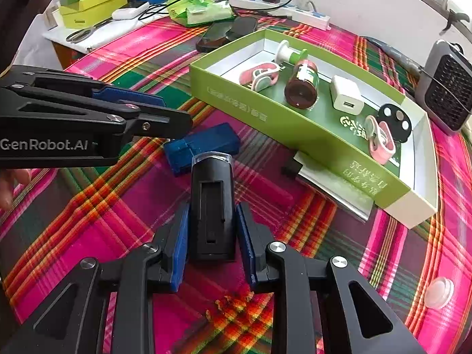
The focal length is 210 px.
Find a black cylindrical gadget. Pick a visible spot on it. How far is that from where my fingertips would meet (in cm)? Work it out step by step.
Where the fingertips would meet: at (212, 212), depth: about 12.9 cm
Black cylindrical gadget: at (211, 227), depth: about 10.4 cm
Ahead = object depth - fingertip depth = 10.4 - 12.9 = -2.5 cm
Right of the fingertips: about -0.1 cm
Down from the fingertips: about 0.1 cm
Straight-line distance = sqrt(ahead^2 + right^2 + down^2) = sqrt((-2.5)^2 + (-0.1)^2 + 0.1^2) = 2.5 cm
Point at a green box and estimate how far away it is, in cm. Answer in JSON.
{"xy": [359, 167], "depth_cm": 11.6}
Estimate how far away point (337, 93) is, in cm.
17.2
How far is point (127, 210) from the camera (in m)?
0.132
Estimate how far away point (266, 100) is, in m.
0.139
